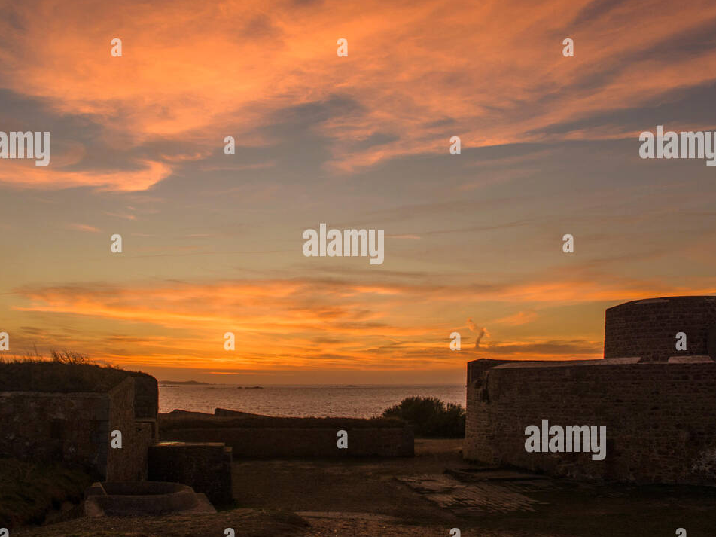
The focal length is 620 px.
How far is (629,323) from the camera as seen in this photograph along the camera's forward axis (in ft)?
76.7

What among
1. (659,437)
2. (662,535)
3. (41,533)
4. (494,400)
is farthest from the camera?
(494,400)

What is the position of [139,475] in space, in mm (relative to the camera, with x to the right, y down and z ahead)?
(-5335, 5061, 14912)

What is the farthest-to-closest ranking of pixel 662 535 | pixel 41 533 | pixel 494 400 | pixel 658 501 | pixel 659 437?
pixel 494 400 → pixel 659 437 → pixel 658 501 → pixel 662 535 → pixel 41 533

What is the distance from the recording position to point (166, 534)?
808cm

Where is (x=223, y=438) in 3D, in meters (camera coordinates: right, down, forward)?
(-5.25, 6.62, 23.84)

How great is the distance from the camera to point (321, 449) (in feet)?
79.3

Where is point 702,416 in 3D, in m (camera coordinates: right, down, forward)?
(9.57, 4.14, 17.40)

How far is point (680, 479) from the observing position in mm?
17069

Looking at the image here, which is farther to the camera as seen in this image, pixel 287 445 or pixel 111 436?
pixel 287 445

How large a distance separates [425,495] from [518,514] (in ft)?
9.35

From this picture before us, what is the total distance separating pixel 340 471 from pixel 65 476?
10231 millimetres

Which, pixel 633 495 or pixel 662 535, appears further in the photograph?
pixel 633 495

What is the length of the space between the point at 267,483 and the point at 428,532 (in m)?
8.58

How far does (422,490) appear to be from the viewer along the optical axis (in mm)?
16302

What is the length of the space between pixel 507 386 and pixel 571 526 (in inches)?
390

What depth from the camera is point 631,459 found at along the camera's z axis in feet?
57.8

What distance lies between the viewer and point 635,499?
15.1 m

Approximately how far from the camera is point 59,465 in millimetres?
12143

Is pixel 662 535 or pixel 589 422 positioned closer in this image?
pixel 662 535

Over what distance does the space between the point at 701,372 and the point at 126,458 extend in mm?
15422

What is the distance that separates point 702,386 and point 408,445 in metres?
11.0

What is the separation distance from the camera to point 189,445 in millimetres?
15472
